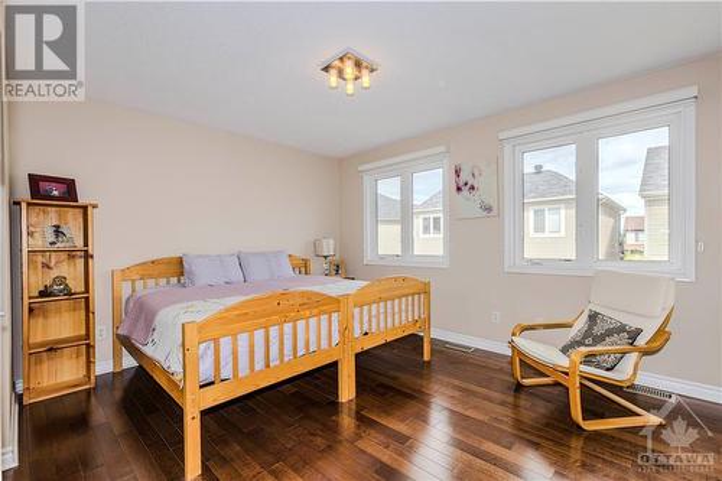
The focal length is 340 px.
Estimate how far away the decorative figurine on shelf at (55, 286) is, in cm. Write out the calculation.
Edges: (38, 292), (72, 289)
Real span ~ 26.7 cm
Apparent span = sqrt((72 - 38)**2 + (292 - 289)**2) = 34 px
Distance = focal length * real span / apparent span = 340 * 26.7 / 34 = 267.0 cm
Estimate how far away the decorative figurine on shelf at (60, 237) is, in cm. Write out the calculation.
Edges: (45, 236), (73, 236)
Real span ~ 22.4 cm
Apparent span = 73 - 45 = 28 px
Distance = focal length * real span / apparent span = 340 * 22.4 / 28 = 272.0 cm
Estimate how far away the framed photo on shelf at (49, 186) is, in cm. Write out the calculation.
Edges: (29, 186), (76, 189)
Real span ~ 37.6 cm
Apparent span = sqrt((76 - 29)**2 + (189 - 186)**2) = 47 px
Distance = focal length * real span / apparent span = 340 * 37.6 / 47 = 272.0 cm
